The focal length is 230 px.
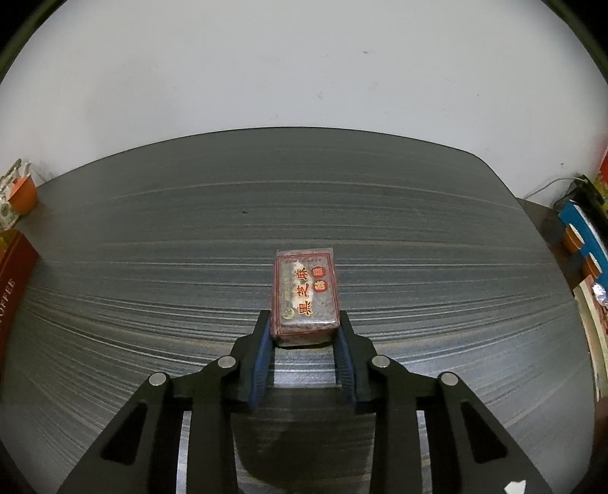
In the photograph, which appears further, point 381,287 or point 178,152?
point 178,152

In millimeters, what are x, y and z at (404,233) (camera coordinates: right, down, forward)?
(85, -21, 182)

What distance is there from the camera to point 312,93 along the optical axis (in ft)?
0.886

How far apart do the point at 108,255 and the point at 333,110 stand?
13.18 inches

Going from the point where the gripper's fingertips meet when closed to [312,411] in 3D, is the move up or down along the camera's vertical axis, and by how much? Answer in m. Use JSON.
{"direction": "down", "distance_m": 0.042}

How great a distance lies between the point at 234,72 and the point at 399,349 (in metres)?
0.364

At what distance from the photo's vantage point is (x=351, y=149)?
0.888 ft

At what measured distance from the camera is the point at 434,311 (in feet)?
0.454

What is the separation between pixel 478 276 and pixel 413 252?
0.066 m

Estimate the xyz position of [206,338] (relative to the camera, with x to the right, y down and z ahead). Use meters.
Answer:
(-0.057, 0.047, 0.126)

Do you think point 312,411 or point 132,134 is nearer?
point 312,411

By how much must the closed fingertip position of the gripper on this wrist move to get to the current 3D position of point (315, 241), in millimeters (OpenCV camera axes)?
(9, -50, 45)

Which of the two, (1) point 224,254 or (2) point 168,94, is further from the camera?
(2) point 168,94

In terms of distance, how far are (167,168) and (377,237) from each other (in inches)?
10.28

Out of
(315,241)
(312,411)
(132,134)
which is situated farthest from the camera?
(132,134)

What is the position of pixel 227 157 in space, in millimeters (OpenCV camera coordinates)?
(-90, -122, 255)

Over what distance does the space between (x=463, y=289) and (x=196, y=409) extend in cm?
18.3

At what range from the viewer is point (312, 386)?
11.1cm

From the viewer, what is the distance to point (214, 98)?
266 millimetres

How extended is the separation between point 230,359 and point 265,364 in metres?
0.020

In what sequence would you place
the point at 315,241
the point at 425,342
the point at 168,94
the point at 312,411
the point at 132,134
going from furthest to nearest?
the point at 132,134, the point at 168,94, the point at 315,241, the point at 425,342, the point at 312,411

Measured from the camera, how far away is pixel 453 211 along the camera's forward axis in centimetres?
20.7

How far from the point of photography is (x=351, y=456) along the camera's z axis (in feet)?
0.282

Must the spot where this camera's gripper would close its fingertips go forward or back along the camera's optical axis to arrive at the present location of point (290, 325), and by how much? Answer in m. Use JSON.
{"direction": "back", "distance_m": 0.026}

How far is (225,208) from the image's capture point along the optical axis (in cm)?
19.5

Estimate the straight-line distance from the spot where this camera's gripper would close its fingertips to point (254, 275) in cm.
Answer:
4.8

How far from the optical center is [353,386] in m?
0.070
